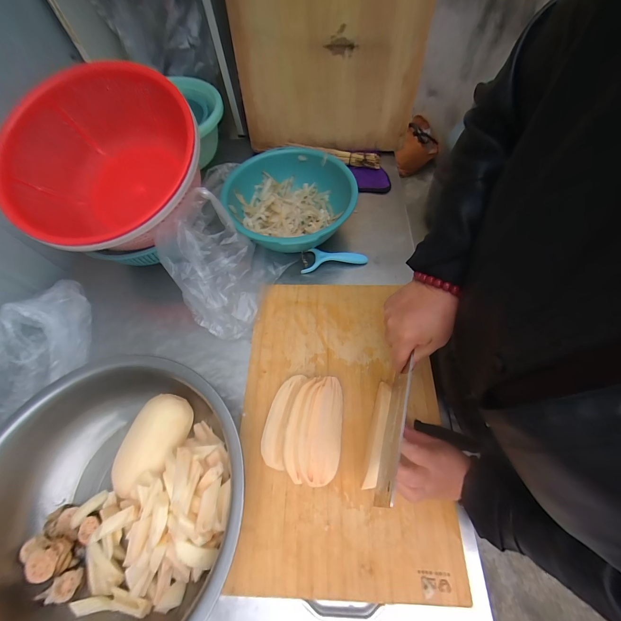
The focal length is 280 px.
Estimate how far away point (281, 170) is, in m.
0.573
